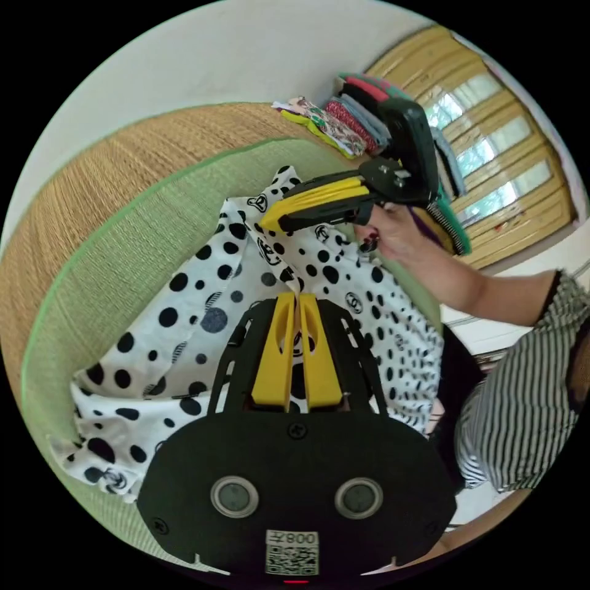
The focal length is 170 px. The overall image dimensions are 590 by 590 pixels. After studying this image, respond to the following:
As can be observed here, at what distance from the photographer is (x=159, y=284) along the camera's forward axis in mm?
155

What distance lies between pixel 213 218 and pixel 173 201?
69 mm

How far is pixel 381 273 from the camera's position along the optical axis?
1.093 feet

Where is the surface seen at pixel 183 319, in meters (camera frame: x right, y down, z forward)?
(-0.124, 0.021, 0.160)

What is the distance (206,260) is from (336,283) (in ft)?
0.66

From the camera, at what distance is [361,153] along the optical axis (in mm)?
537

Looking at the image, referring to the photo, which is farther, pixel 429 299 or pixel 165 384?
pixel 429 299

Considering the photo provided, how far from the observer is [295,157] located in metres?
0.34

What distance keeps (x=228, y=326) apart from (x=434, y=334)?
56.6 cm

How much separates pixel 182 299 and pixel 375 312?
32.1cm

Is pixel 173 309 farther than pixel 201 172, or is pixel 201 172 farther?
pixel 201 172

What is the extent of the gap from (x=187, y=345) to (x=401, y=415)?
400 millimetres

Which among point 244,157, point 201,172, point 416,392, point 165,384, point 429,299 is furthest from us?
point 429,299

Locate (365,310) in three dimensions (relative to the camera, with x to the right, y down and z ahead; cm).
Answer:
(12.4, 2.0, 30.8)

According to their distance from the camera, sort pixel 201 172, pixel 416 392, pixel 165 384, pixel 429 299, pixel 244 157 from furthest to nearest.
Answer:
pixel 429 299
pixel 416 392
pixel 244 157
pixel 201 172
pixel 165 384

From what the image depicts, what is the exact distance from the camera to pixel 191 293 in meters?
0.17

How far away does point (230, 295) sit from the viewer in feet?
0.65

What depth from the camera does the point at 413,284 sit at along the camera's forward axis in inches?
17.43

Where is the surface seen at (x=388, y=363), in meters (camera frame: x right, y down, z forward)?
(0.177, 0.127, 0.305)

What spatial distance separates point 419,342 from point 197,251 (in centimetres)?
50.7

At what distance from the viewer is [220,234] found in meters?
0.20

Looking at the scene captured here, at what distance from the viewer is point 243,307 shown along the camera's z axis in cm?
20.1

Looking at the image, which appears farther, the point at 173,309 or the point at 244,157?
the point at 244,157
